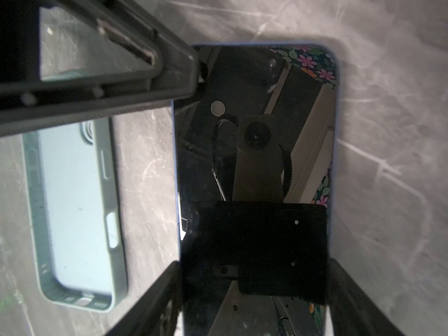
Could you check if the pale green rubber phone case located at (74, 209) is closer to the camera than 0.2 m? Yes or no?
yes
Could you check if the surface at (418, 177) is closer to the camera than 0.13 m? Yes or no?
yes
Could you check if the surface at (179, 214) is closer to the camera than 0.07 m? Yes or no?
no
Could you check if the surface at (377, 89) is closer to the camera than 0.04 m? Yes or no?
no
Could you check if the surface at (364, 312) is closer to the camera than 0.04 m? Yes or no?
no
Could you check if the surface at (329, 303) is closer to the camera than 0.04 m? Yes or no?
no
